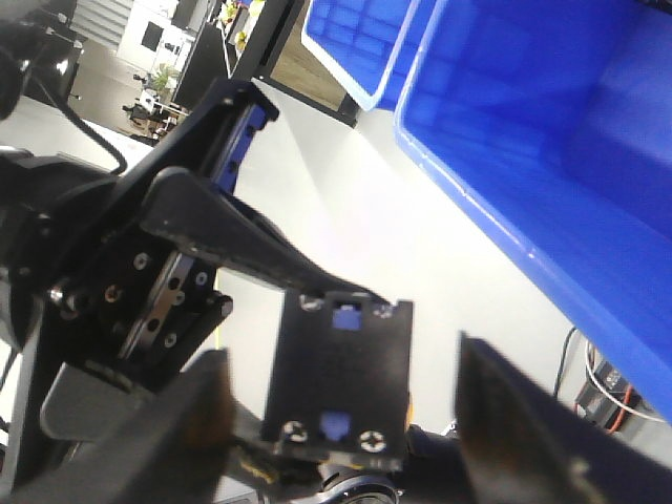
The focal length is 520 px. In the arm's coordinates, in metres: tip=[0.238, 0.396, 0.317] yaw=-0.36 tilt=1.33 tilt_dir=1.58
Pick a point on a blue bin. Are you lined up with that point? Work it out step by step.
Blue bin: pixel (536, 109)
Going straight down, the gripper lands at: (346, 381)
Gap right in the picture ≈ -0.020 m (as if seen from straight overhead; perspective puts the point's pixel right of the landing spot)
Gap up in the picture ≈ 0.323 m
Picture right, in the arm's axes = (cos(yaw), sin(yaw)) = (cos(-0.36), sin(-0.36)) = (0.936, -0.352)
Picture up, in the arm's axes = (-sin(yaw), cos(yaw)) = (0.352, 0.936)
Move = gap right × picture right + gap up × picture up = -0.020 × (0.936, -0.352) + 0.323 × (0.352, 0.936) = (0.095, 0.309) m
Goal = tip + move = (0.238, 0.396) + (0.095, 0.309) = (0.333, 0.705) m
Length of the move = √(0.095² + 0.309²) = 0.323 m
Lined up (within 0.02 m)? 0.323 ≥ 0.02, so no
